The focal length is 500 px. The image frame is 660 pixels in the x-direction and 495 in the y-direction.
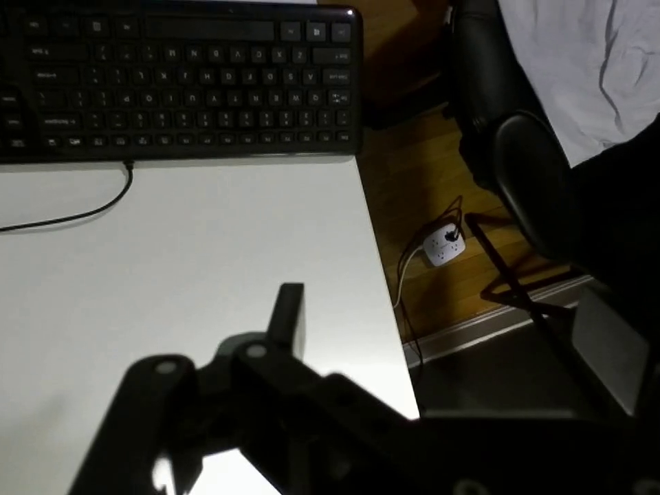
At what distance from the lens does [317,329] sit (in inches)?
21.26

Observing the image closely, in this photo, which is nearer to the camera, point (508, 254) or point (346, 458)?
point (346, 458)

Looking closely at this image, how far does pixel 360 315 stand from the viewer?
54.7 centimetres

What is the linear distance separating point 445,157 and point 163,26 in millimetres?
977

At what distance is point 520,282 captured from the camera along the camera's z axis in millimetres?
1522

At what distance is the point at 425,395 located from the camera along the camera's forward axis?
1.479 metres

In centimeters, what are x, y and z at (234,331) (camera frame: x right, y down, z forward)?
(-9.9, 8.6, 52.2)

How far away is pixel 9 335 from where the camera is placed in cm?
48.7

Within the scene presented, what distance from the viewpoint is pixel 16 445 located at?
498 mm

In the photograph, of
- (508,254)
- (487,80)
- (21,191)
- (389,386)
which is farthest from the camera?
(508,254)

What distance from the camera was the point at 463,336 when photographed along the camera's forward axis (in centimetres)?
154.9

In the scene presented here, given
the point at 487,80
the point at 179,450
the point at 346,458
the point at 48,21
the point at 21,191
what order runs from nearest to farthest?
1. the point at 346,458
2. the point at 179,450
3. the point at 48,21
4. the point at 21,191
5. the point at 487,80

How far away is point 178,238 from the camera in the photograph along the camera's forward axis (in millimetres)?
507

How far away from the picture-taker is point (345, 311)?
54.4cm

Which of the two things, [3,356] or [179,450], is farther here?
[3,356]

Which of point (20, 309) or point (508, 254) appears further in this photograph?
point (508, 254)

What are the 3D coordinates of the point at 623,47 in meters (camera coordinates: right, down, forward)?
(0.486, -0.331, 0.827)

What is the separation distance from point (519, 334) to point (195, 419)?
5.048 feet

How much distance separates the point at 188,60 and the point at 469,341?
1.317 metres

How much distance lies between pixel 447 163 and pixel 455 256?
0.853ft

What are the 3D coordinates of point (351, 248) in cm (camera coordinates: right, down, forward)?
(2.3, 0.1, 53.7)

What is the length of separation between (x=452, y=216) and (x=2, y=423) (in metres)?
1.133

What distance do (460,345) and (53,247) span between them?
1296 mm
